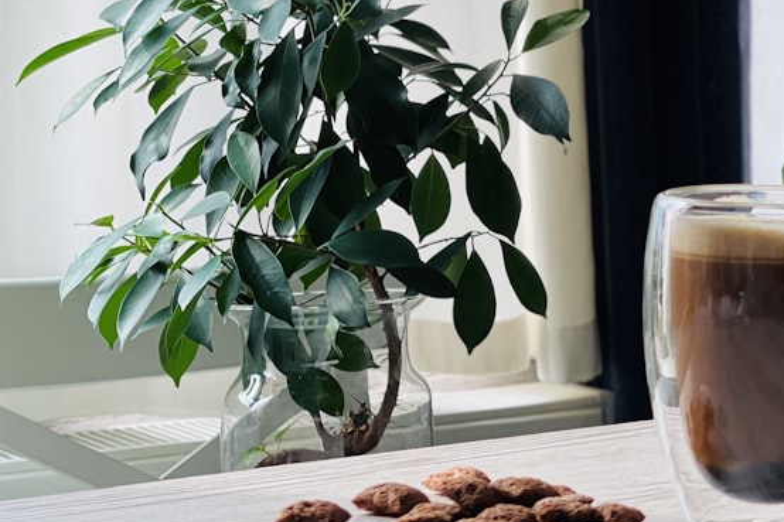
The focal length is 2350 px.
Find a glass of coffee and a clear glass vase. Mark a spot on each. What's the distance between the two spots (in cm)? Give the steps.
Glass of coffee: at (769, 352), depth ≈ 85.9 cm
Clear glass vase: at (343, 409), depth ≈ 121.0 cm
Difference across the image ≈ 22.0 cm
Depth difference = 121.0 - 85.9 = 35.1 cm
Total distance = sqrt(difference across the image^2 + depth difference^2) = sqrt(22.0^2 + 35.1^2) = 41.4 cm
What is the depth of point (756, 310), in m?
0.859
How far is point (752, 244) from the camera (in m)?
0.860
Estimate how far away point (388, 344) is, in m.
1.247
